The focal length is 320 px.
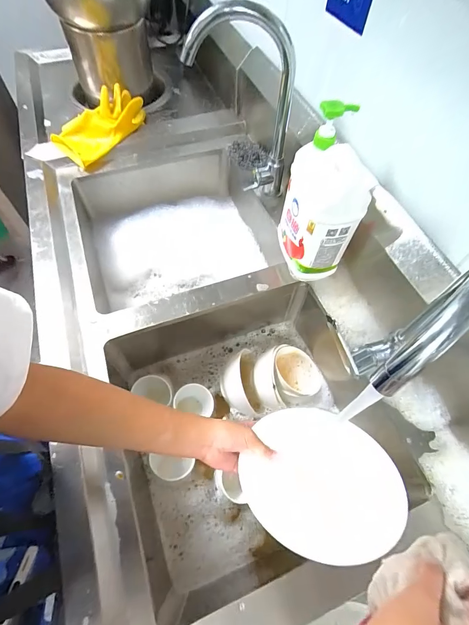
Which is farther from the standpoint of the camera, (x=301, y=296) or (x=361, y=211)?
(x=301, y=296)

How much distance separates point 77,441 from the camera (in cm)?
34.7

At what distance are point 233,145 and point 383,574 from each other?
2.789 feet

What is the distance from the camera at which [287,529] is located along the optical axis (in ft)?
1.132

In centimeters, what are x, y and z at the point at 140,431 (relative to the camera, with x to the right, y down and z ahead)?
(-10.9, 13.8, 36.6)

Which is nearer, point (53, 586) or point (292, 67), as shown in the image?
point (53, 586)

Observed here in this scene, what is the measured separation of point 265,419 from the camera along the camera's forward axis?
0.466 metres

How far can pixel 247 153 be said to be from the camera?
0.750 metres

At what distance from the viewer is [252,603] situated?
378mm

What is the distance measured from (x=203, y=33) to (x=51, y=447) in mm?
643

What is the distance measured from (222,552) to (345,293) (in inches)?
19.70

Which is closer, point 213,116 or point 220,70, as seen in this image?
point 213,116

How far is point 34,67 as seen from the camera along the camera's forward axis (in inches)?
38.38

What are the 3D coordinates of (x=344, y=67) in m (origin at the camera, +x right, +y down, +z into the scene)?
(0.213, -0.474, 0.611)

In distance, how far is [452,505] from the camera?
43.1cm

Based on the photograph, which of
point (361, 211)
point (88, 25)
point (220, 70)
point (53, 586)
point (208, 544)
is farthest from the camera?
point (220, 70)

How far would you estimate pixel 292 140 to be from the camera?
642mm

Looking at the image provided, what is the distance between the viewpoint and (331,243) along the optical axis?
0.503 metres

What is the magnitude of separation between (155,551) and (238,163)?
0.802 m

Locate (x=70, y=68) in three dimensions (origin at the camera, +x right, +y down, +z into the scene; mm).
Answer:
(-468, -694, 898)

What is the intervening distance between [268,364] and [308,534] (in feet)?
1.121

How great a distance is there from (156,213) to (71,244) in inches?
10.68

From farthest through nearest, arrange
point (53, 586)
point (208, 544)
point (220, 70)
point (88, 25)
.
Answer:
point (220, 70) → point (88, 25) → point (208, 544) → point (53, 586)
